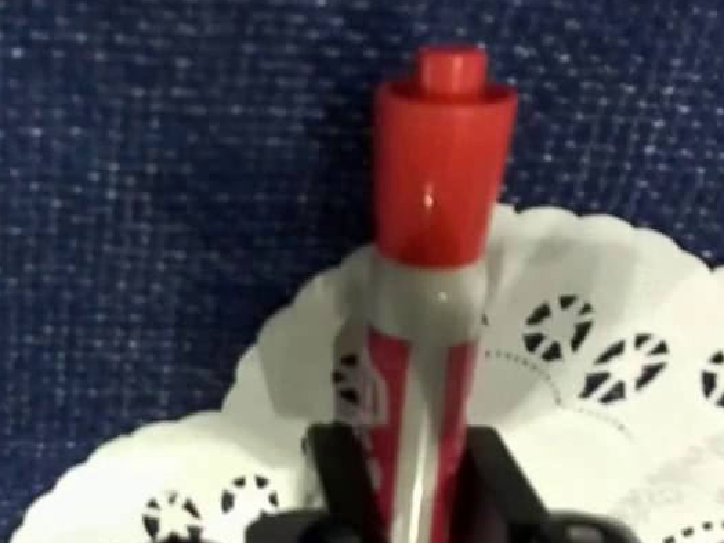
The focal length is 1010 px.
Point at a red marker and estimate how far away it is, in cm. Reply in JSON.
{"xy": [445, 112], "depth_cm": 13.0}
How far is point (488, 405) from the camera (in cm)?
17.3
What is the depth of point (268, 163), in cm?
15.0
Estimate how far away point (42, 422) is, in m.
0.173
